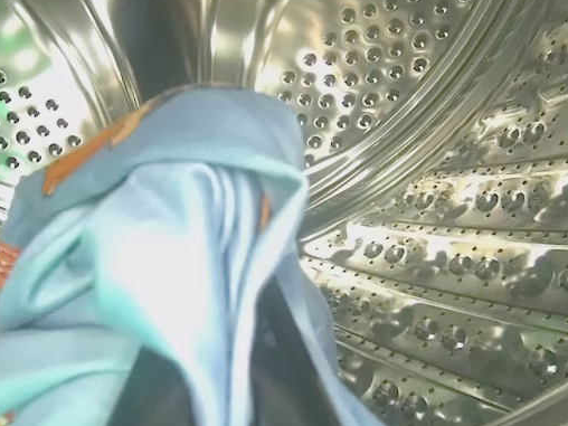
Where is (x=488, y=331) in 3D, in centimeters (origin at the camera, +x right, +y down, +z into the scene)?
(10.6, 6.2, 29.2)

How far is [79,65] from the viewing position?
34.2 centimetres

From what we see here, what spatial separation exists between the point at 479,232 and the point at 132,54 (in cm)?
24.1

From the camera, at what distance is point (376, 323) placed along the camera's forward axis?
0.337 m

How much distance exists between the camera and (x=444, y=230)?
354 mm

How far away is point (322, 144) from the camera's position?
1.349 ft

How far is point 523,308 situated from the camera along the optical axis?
0.944ft

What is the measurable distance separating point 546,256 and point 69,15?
30.6 cm

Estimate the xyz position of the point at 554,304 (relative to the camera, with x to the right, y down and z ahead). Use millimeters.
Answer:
(133, 46, 277)

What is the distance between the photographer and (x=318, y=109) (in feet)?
1.300

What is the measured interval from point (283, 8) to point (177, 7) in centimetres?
6.8

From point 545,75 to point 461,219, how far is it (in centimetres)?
10.2

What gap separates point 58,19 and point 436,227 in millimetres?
273

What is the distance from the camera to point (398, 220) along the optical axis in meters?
0.387

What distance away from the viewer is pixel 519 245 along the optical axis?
308 mm

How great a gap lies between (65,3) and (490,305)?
0.302 metres

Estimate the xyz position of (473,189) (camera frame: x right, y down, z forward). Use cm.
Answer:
(12.0, -1.5, 35.6)

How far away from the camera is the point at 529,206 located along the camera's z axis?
31.6 centimetres
